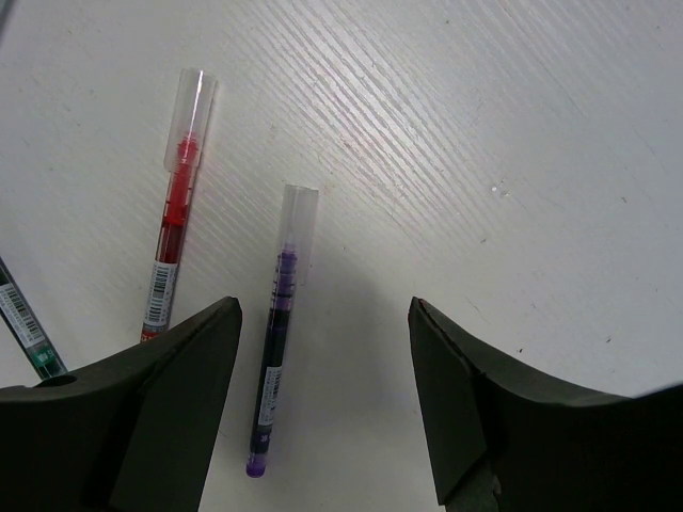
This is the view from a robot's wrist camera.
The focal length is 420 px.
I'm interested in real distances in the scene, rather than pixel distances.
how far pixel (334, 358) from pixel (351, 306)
2.7 centimeters
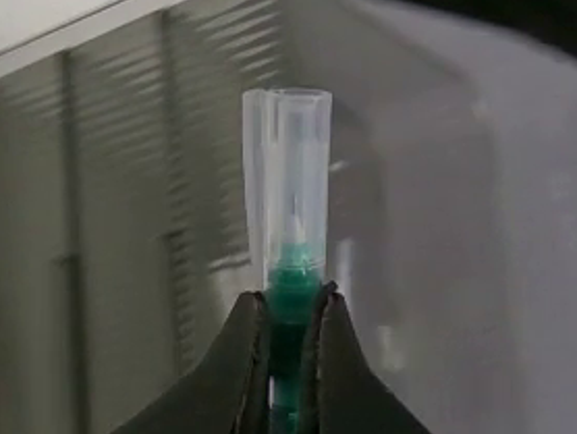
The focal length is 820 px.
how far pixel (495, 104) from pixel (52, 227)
25.7 centimeters
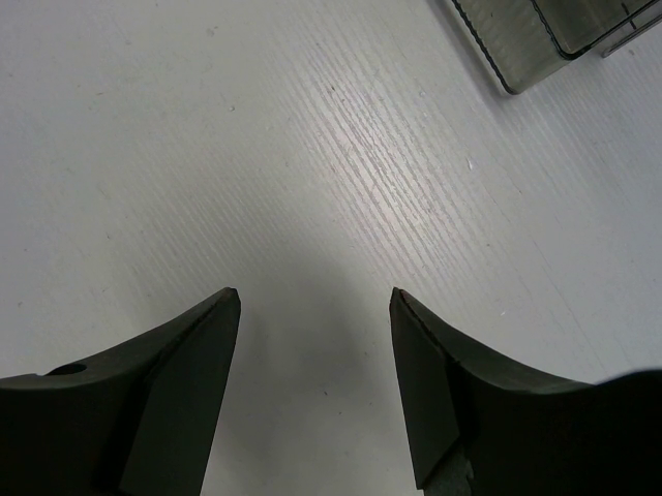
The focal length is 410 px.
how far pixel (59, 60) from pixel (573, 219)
28.7 centimeters
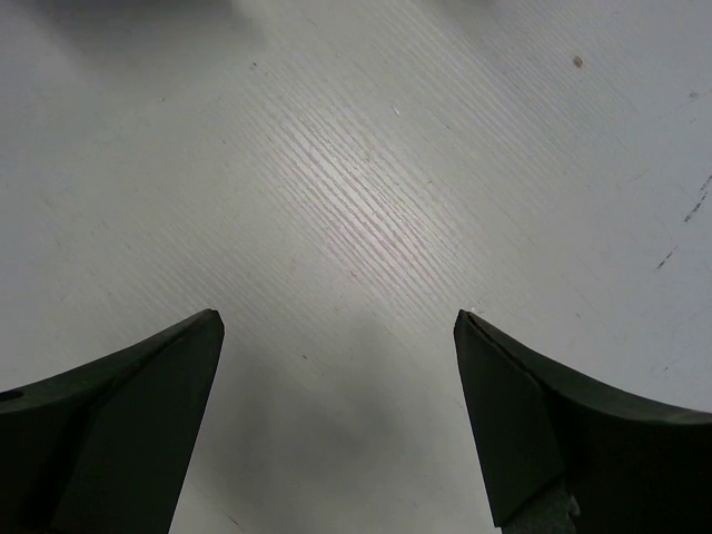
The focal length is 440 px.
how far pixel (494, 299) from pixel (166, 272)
18.2 centimeters
